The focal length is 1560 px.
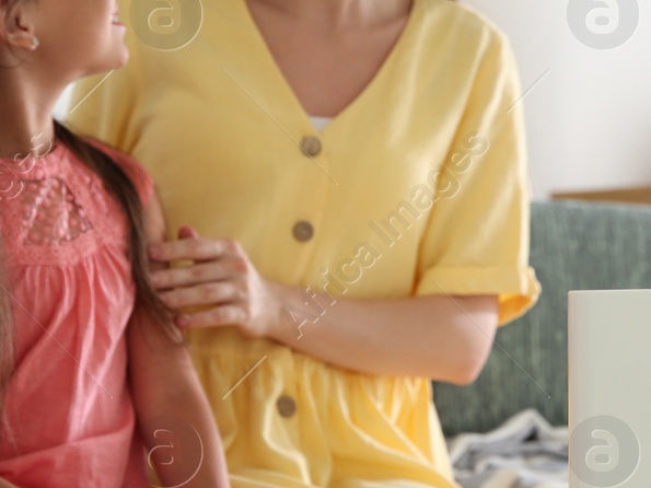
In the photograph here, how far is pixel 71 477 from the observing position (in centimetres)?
135

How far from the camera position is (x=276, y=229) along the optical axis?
157 centimetres

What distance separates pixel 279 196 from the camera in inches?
61.9

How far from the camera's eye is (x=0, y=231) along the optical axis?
4.50 feet

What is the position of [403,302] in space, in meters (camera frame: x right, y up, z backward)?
(0.08, -0.06, -1.59)

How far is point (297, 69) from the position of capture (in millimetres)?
1645

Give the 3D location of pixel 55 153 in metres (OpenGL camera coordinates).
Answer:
(-0.25, 0.08, -1.45)

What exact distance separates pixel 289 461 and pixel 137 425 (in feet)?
0.50

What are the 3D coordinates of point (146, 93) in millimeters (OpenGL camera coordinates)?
(-187, 158, -1640)

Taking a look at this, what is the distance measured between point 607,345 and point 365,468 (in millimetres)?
609

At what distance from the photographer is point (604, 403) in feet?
3.19

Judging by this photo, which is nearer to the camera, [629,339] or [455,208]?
[629,339]

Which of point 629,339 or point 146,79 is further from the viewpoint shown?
point 146,79

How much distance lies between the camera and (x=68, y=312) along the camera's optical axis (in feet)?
4.56

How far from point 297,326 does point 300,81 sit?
281 mm

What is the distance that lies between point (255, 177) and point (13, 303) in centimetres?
32

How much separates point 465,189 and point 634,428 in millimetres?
703

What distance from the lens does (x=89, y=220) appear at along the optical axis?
144 cm

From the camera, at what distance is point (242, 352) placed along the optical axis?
5.07 ft

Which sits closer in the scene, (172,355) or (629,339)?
(629,339)

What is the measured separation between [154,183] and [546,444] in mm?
959
